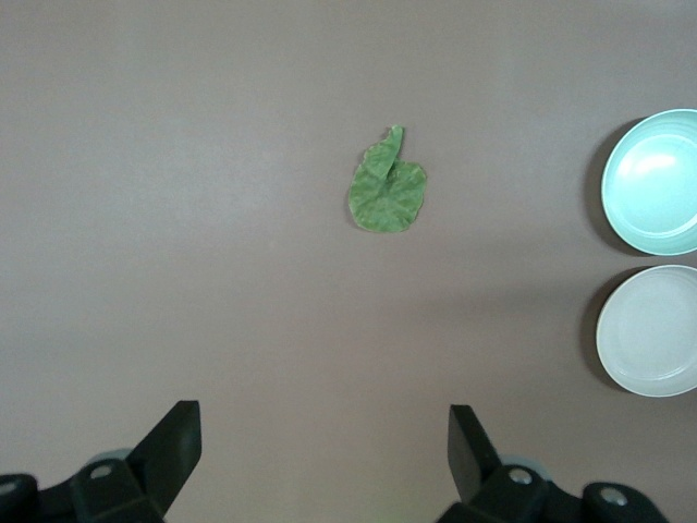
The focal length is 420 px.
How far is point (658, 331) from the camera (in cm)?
62.5
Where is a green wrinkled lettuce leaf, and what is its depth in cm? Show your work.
Position in the image: (386, 195)
Edges: (356, 169), (423, 191)
Apparent span = √((423 − 356)² + (191 − 169)²) = 71 px
Real span ≈ 9.9 cm
Depth = focal length × real span ÷ apparent span = 420 × 9.9 ÷ 71 = 58.6 cm
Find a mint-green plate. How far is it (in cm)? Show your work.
Position in the image: (649, 177)
Edges: (649, 117), (649, 253)
Apparent span = 253 − 117 = 136 px
Real span ≈ 18.6 cm
Depth = focal length × real span ÷ apparent span = 420 × 18.6 ÷ 136 = 57.4 cm
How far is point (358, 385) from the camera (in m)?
0.644
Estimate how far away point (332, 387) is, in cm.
64.5
